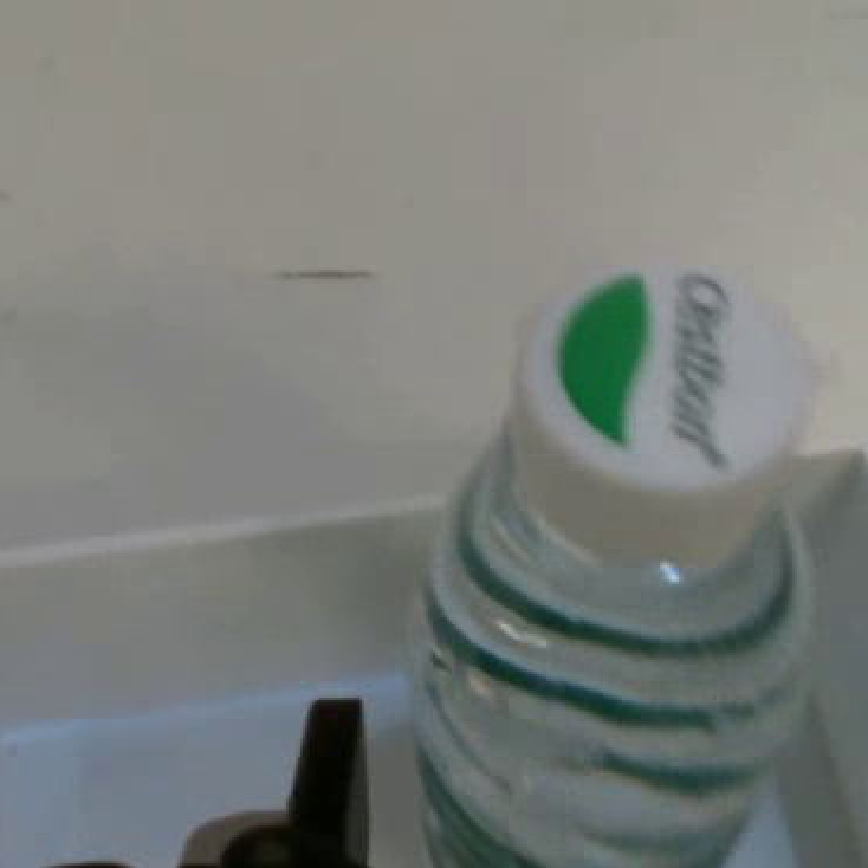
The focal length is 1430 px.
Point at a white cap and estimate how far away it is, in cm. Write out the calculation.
Location: (658, 415)
Endpoints: (637, 561), (678, 273)
Span in pixels = √((678 - 637)² + (561 - 273)²) = 291 px
Actual span ≈ 3.2 cm
Distance = focal length × actual span / span in pixels = 1430 × 3.2 / 291 = 15.7 cm
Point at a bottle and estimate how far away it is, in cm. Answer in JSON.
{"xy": [611, 616], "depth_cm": 17.5}
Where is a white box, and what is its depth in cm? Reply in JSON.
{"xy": [69, 703], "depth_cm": 32.5}
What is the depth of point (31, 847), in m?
0.32
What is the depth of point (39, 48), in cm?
45.3
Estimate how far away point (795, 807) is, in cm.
31.9
